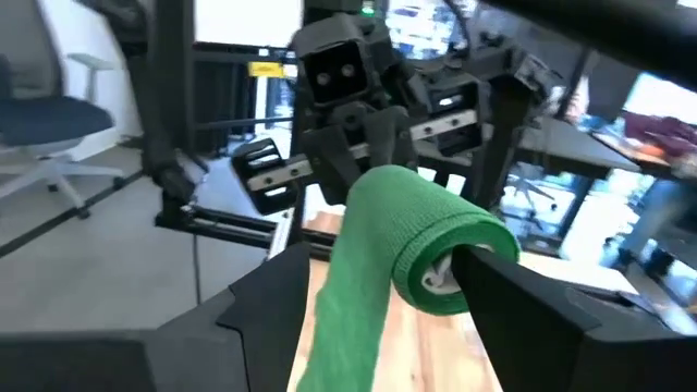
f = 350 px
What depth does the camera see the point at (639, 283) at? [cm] 241 centimetres
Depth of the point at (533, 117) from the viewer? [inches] 20 inches
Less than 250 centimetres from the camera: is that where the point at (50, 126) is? Yes
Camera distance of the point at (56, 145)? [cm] 181 centimetres
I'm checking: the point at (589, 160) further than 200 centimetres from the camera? No
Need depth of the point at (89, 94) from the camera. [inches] 81 inches
